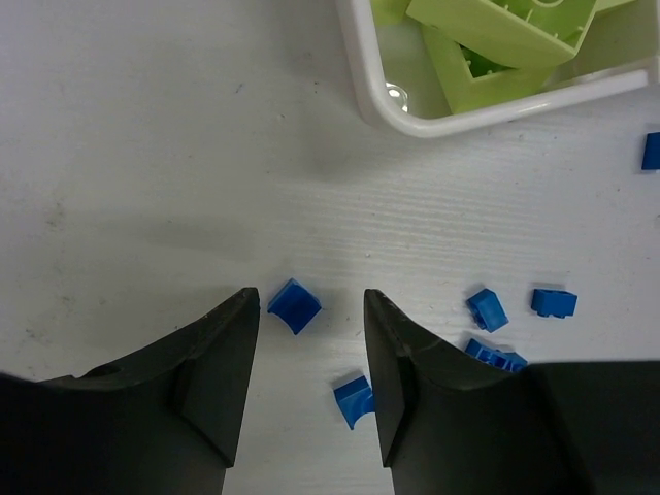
Looking at the gripper, is the white tray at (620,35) off to its left or its right? Format: JSON
=> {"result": "right"}
How much further along its pointing direction must the tool tip go to reach the level of the white tray in centimetres? Round it. Format: JSON
=> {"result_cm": 6}
